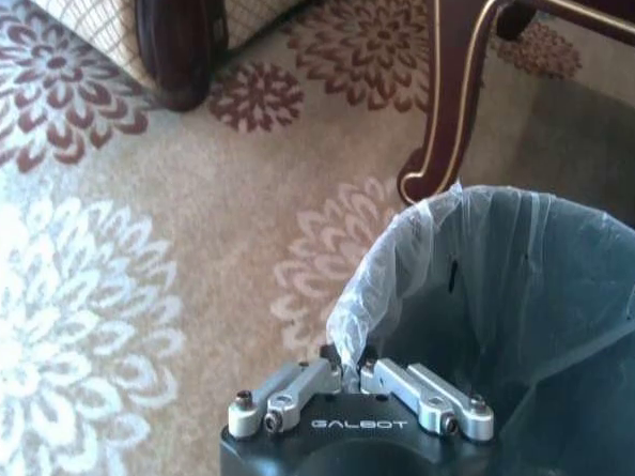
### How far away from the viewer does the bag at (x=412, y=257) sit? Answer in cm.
About 23.6 cm from the camera.

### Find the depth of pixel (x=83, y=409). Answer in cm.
It's roughly 48.0 cm from the lens.

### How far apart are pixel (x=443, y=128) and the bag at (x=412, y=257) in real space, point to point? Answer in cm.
Looks like 44.3 cm.

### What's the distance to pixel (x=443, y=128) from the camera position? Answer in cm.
Estimated at 61.7 cm.

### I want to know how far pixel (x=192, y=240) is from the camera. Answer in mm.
The camera is 631 mm from pixel (x=192, y=240).

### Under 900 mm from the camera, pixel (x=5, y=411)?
yes

